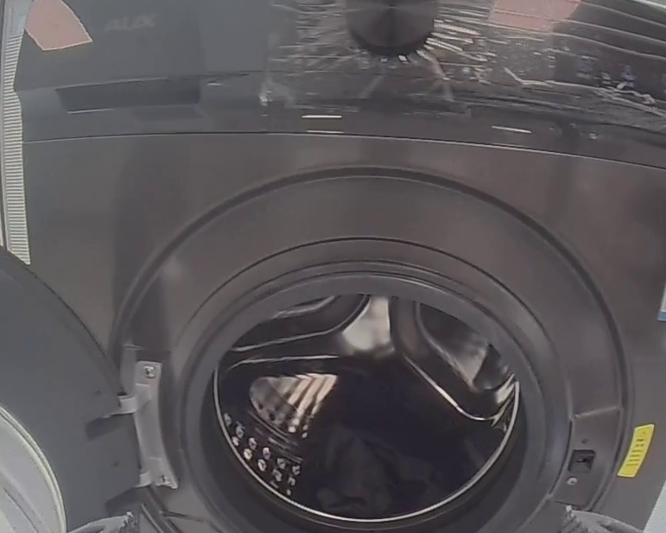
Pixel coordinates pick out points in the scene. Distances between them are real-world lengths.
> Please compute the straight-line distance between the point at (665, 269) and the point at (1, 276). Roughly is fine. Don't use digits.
Forty-six centimetres
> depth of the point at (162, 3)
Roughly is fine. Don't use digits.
Twenty-nine centimetres
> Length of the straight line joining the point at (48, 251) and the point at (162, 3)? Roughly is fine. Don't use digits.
Twenty-two centimetres
